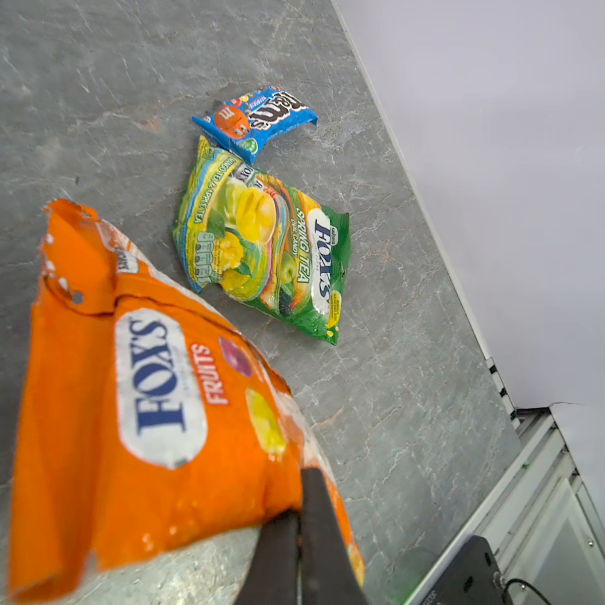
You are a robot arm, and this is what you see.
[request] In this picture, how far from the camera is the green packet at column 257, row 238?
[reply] 24.8 centimeters
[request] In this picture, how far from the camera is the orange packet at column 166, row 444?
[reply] 6.1 centimeters
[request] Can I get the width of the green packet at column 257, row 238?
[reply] 14.9 centimeters
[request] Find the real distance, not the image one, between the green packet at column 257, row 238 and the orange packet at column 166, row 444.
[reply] 19.8 centimeters
